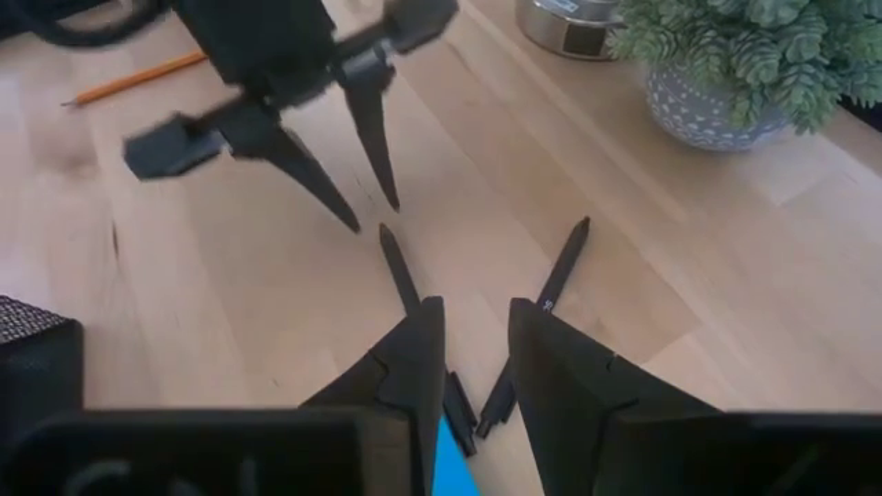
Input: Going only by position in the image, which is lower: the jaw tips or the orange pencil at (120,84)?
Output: In the image, the jaw tips appear lower than the orange pencil at (120,84).
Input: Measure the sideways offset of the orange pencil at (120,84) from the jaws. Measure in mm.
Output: Best guess: 293mm to the left.
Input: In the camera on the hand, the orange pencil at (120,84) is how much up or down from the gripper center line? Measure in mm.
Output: You need 54mm up.
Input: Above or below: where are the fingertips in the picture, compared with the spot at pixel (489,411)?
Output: In the picture, the fingertips are above the spot at pixel (489,411).
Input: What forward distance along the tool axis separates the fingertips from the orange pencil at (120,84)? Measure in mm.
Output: 318mm in the pointing direction.
